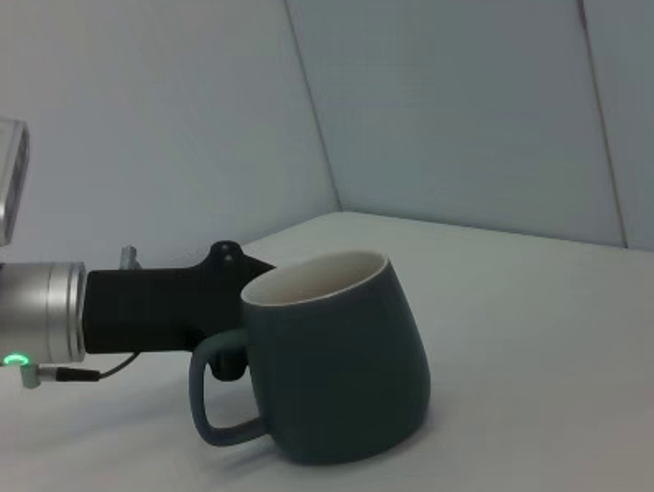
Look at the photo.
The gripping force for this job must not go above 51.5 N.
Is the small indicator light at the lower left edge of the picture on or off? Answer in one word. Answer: On
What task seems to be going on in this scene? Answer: A robot gripper seems to be grasping or handling a dark mug on a white surface.
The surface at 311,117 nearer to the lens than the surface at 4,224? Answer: no
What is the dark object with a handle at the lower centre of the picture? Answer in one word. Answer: Mug
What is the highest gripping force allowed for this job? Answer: The highest gripping force allowed is 51.5 N.
